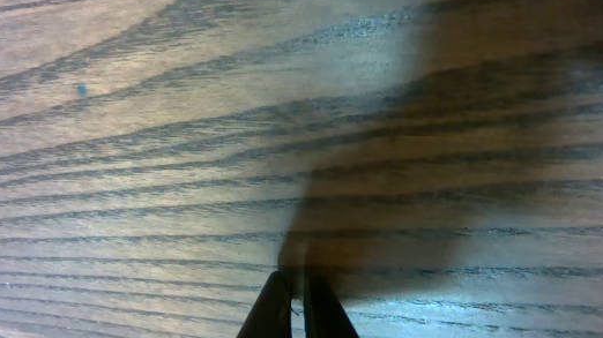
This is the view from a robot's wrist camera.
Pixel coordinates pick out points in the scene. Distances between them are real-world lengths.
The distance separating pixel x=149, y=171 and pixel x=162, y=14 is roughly 1.6 inches.
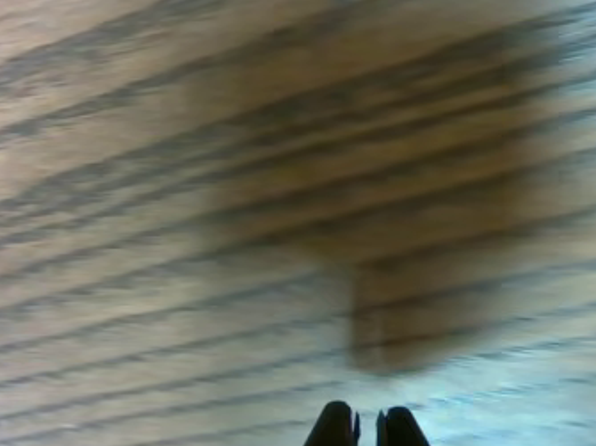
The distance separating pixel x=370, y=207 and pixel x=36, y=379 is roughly 3.1 inches.
